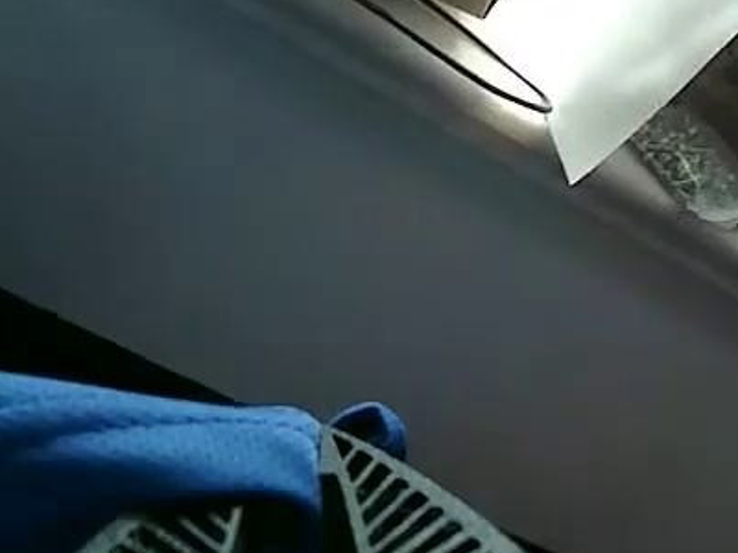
[INFO] measured depth of the spot at pixel (148, 91): 17.3 in
[INFO] extra depth of the spot at pixel (380, 247) over the spot at pixel (670, 52): 3.9 in
[INFO] farther from camera (the spot at pixel (360, 157) vs the spot at pixel (34, 253)): the spot at pixel (34, 253)
[INFO] direct distance the spot at pixel (360, 157)–the spot at pixel (670, 52): 6.1 in
